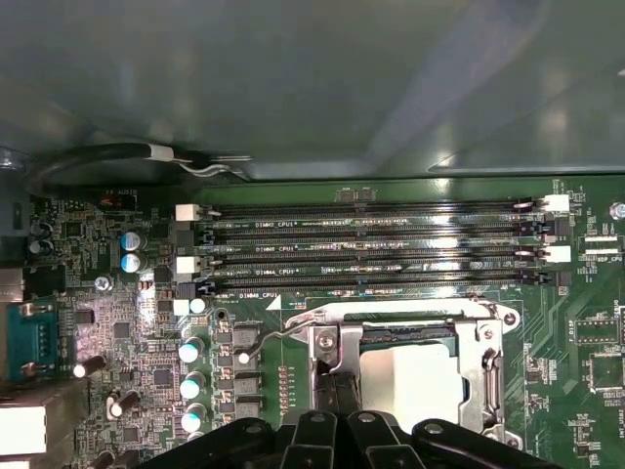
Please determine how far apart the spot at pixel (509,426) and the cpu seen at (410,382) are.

It comes to 0.054 metres.

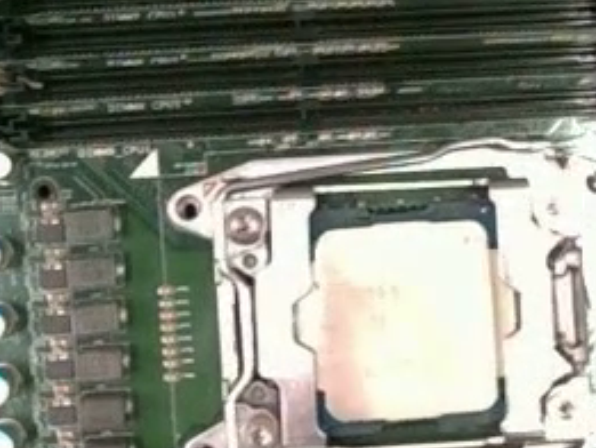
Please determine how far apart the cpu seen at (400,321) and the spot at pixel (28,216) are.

It comes to 0.087 metres.

